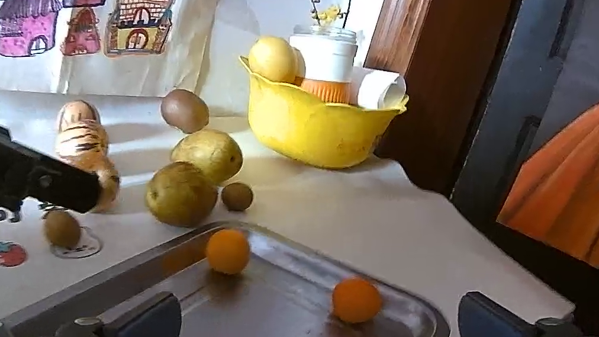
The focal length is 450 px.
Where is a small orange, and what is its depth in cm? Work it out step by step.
Pixel: (355, 298)
Edges: (332, 300), (381, 300)
Apparent size = 381 - 332 = 49 px
Physical size ~ 3.3 cm
Distance from the camera = focal length * physical size / apparent size = 450 * 3.3 / 49 = 30.3 cm
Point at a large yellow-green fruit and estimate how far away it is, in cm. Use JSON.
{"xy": [211, 151], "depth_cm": 40.7}
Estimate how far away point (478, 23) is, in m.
0.633
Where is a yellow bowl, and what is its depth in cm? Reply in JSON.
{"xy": [329, 135], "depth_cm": 49.5}
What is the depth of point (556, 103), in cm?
68.3
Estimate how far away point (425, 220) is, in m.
0.495
